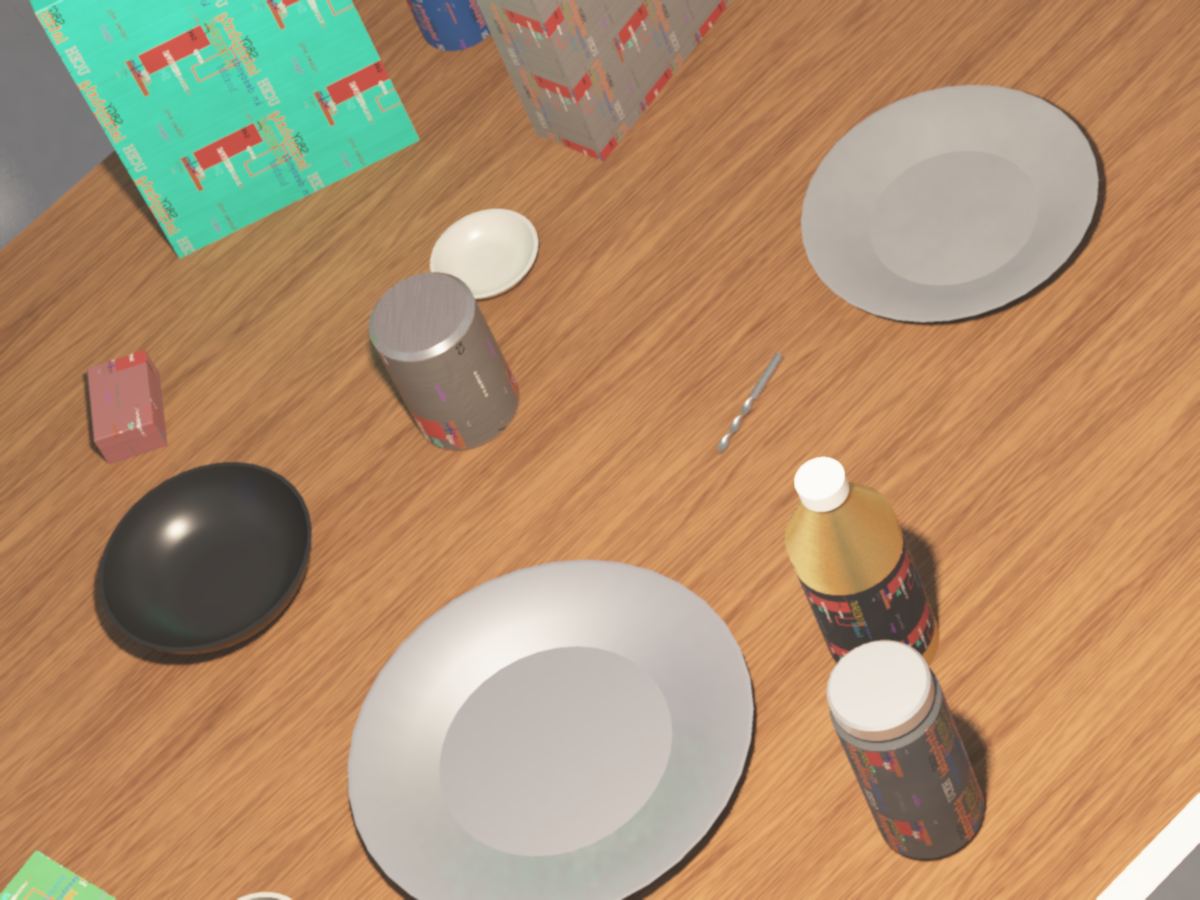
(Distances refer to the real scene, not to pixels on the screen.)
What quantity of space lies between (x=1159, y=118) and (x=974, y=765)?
1.683 feet

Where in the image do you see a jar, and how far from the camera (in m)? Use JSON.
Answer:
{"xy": [904, 749], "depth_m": 2.123}

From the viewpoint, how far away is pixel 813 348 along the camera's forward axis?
2.479 meters

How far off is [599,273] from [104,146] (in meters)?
1.469

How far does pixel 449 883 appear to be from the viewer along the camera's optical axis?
229.4 cm

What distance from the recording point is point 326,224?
266.9cm

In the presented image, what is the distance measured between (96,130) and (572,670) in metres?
1.722

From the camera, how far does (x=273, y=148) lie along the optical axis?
8.678 feet

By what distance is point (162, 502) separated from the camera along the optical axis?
2521 mm

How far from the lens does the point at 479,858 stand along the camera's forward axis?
7.572 ft

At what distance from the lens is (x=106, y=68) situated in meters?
2.537

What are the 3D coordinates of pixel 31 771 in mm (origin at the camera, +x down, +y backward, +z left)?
(214, -2455, 378)

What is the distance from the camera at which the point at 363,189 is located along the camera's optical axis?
267.9 centimetres

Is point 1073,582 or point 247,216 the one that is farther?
point 247,216

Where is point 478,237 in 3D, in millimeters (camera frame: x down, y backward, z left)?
(-150, -2612, 86)

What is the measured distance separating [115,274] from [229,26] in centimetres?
24.3

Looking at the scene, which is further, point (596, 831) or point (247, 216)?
point (247, 216)

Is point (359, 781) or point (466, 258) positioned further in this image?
point (466, 258)
